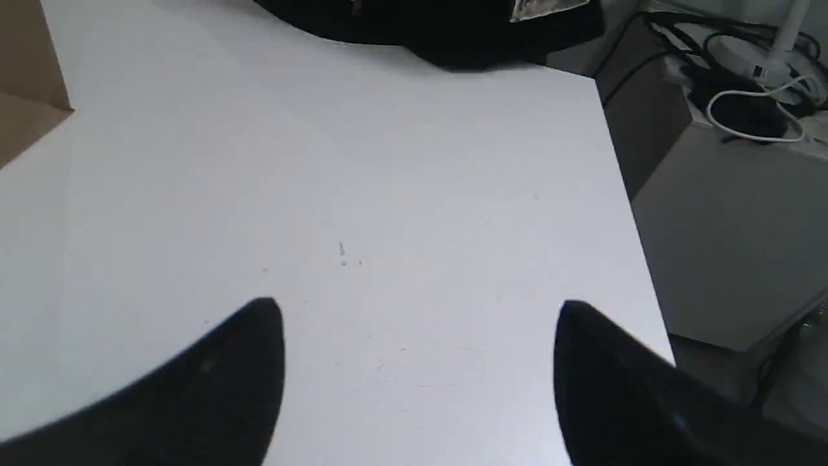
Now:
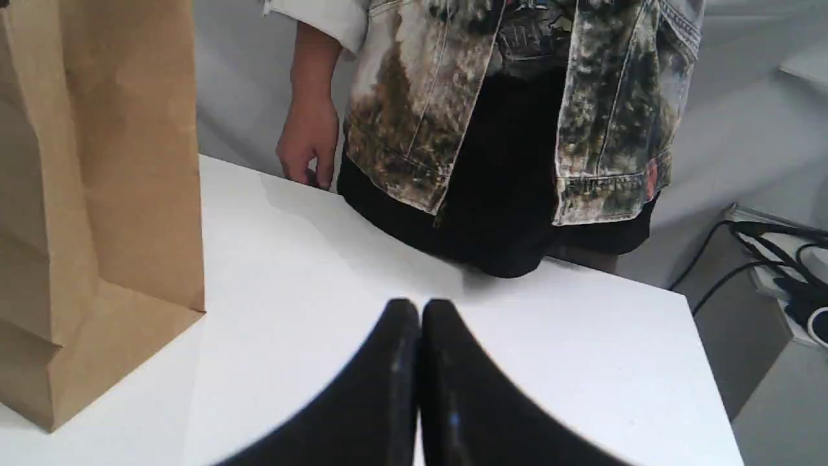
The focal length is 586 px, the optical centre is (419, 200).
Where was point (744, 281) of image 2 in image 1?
[653, 70]
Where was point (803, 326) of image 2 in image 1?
[703, 110]
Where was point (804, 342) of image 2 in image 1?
[701, 125]
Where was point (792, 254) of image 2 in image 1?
[700, 42]
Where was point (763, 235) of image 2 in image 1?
[676, 25]
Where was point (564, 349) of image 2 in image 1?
[474, 133]
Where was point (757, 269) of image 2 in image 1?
[666, 58]
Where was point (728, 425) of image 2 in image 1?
[624, 193]
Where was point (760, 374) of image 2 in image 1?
[659, 157]
